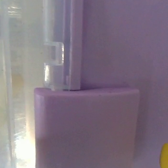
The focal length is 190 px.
[request] For this image, determine the depth of the purple latch at pixel 84,135. Give it in millimetres.
[reply] 79 mm
[request] How far should you strafe to line up with the purple latch at pixel 84,135, in millimetres?
[reply] right 3 mm
[request] Which direction, up or down in its own view, must the hand go to point right at the purple latch at pixel 84,135?
[reply] up
